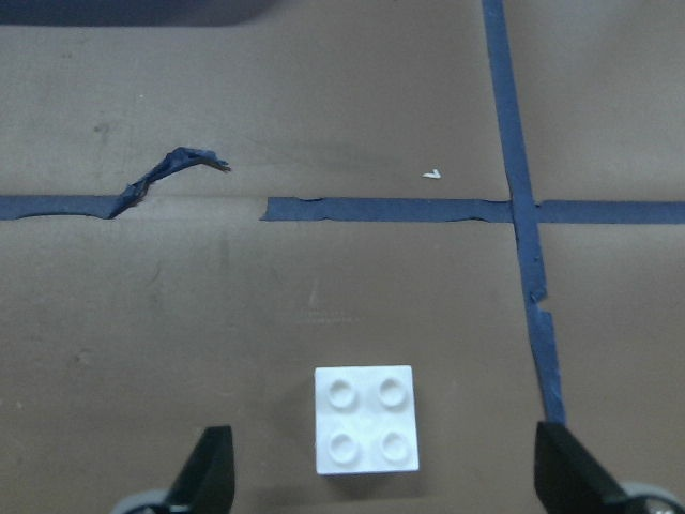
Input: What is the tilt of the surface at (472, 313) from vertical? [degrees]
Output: 90°.
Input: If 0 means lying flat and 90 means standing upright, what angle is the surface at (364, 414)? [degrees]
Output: 1°.
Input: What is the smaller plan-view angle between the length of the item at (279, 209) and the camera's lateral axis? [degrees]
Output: 1°.
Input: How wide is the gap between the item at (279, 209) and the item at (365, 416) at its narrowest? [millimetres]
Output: 60 mm.
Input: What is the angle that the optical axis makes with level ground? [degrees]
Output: 72°.
